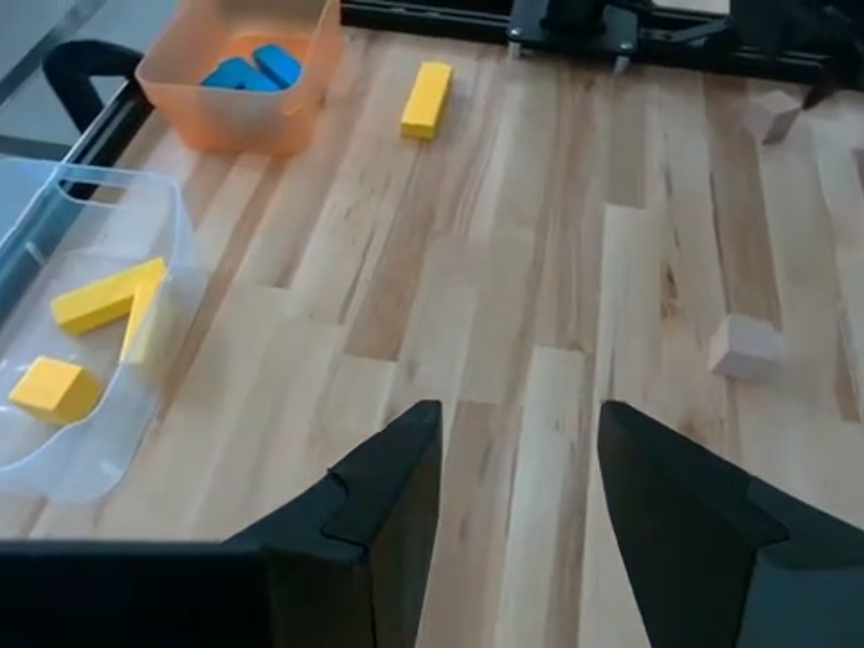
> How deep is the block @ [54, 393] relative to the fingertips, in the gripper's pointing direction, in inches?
8.0
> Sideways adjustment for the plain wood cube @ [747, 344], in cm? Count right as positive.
16.2
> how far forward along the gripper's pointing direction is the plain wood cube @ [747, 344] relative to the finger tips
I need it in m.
0.251
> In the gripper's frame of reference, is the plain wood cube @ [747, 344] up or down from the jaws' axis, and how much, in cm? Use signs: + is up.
-8.1
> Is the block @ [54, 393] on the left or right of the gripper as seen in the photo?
left
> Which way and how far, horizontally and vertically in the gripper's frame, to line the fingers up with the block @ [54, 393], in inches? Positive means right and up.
[-10.0, -3.7]
